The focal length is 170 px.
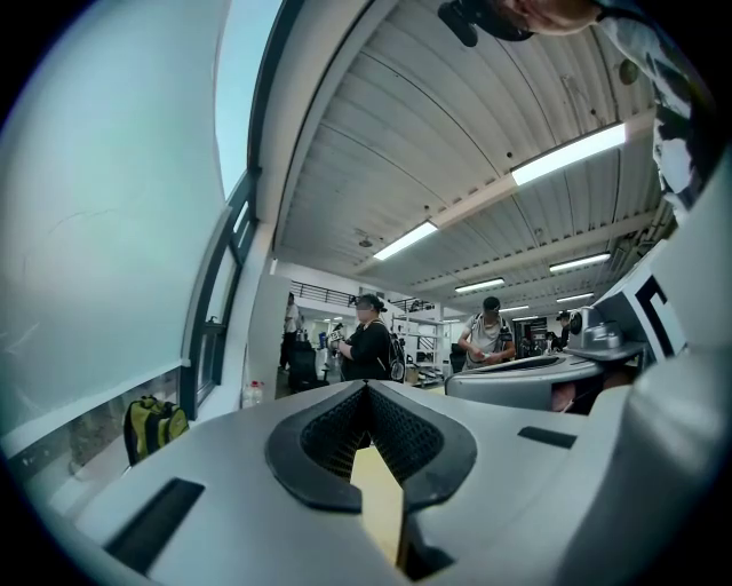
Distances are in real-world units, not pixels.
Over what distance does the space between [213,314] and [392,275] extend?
3.75 metres

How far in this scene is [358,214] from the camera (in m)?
2.33

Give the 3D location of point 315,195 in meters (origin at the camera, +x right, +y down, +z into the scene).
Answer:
(-0.649, -1.327, 2.016)

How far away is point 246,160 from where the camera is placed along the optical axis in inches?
44.12

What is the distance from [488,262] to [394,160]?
2.93 metres

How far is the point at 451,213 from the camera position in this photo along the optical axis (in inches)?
75.18

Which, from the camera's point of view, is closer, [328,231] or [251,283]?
[251,283]

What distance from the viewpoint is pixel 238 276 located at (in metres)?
1.83

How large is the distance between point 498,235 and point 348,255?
110.89 inches

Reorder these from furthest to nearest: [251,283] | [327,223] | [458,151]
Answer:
[327,223], [251,283], [458,151]

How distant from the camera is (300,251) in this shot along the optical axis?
3.49 meters

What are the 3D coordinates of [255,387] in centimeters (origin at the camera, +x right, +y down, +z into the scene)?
(-120.4, 100.3, 158.9)

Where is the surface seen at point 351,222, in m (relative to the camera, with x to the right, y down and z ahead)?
(-0.202, -1.135, 2.514)

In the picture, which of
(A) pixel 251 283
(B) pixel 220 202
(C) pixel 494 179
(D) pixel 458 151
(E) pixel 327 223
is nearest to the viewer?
(B) pixel 220 202

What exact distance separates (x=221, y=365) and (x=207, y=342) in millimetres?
329

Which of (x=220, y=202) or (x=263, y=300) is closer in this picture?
(x=220, y=202)

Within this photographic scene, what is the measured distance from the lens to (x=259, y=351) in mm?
1796

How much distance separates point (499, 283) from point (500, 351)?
89.91 inches

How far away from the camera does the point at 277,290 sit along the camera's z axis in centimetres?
208.6

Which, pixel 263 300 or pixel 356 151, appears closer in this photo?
pixel 356 151

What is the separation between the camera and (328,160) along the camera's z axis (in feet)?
4.99

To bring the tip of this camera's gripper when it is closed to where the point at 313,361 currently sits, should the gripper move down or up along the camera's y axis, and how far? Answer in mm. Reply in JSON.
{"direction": "down", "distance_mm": 1021}

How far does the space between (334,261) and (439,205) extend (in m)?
2.52

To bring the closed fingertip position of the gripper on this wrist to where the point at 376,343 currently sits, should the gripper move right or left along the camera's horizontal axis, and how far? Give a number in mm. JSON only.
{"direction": "right", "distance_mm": 83}

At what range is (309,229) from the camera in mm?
2760

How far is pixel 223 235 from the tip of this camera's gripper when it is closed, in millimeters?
1564

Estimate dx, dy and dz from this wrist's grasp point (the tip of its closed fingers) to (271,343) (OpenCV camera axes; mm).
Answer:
(-1136, 520, 1795)
